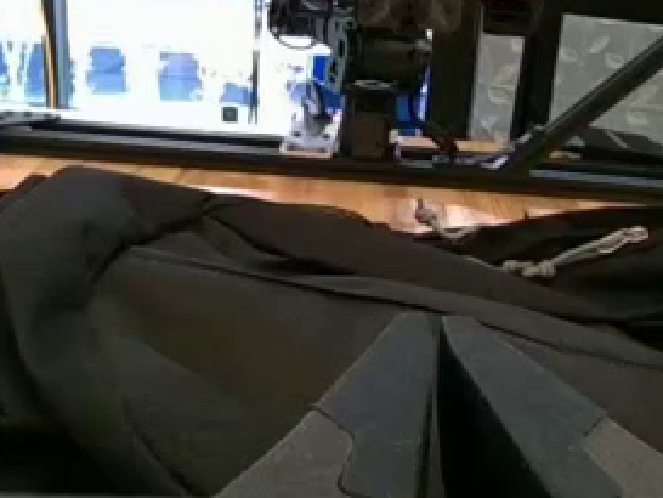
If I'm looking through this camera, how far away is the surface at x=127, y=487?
Around 22.2 cm

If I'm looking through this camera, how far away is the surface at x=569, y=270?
Around 44.1 cm

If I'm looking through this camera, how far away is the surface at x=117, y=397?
Around 23.7 cm

